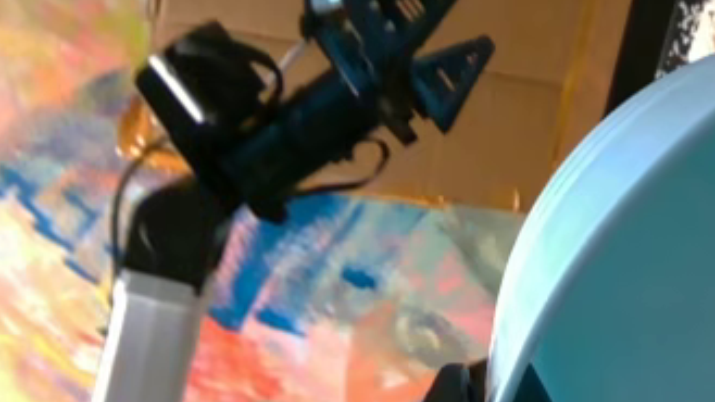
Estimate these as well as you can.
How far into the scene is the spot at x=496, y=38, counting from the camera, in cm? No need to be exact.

That's 97 centimetres.

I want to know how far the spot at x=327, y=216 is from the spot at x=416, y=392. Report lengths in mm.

Straight line: 351 millimetres.

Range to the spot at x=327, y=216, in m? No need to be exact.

About 1.12 metres from the camera.

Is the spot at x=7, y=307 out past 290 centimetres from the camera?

No

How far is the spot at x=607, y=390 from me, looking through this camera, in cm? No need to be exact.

13 centimetres, roughly.

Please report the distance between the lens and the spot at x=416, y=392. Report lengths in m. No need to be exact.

The spot at x=416, y=392 sits about 1.22 metres away.

